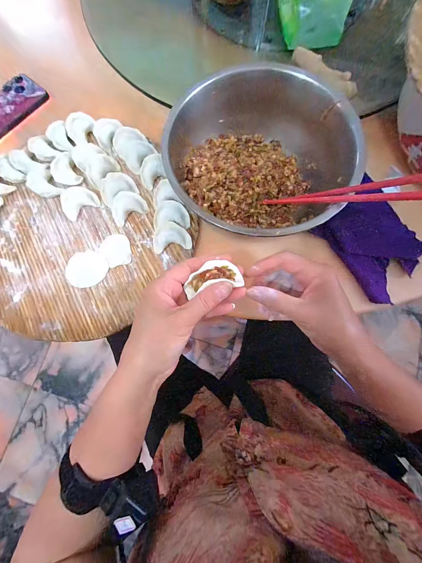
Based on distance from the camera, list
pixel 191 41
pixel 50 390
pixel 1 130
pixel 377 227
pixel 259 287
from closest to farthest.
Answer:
pixel 259 287, pixel 377 227, pixel 1 130, pixel 191 41, pixel 50 390

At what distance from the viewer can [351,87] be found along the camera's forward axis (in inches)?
14.08

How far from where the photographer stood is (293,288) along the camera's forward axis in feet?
0.910

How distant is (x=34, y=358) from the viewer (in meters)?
1.019

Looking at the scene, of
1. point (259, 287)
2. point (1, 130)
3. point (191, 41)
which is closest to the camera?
point (259, 287)

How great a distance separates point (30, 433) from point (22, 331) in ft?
3.292

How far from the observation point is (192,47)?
0.467 meters

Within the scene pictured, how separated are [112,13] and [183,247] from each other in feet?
1.546

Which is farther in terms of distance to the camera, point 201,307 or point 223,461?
point 223,461

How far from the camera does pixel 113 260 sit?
0.346 metres

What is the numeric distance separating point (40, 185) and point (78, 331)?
24.0 centimetres

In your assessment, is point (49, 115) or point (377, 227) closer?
point (377, 227)

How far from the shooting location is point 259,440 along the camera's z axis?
0.269 meters

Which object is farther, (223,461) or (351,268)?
(351,268)

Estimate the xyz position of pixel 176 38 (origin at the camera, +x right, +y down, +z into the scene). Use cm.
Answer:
(-6.9, -49.3, 46.0)

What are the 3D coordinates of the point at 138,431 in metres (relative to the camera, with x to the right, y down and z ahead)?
(-0.072, 0.149, 0.224)

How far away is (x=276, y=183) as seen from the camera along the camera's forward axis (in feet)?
1.145

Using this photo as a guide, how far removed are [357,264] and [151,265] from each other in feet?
1.030

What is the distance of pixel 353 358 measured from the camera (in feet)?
0.748

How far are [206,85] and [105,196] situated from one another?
215 mm

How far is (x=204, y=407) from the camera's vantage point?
41.3 cm

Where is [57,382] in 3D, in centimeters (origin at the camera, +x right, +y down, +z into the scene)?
(-69.2, 45.5, 101.9)

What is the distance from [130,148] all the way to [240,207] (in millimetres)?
204
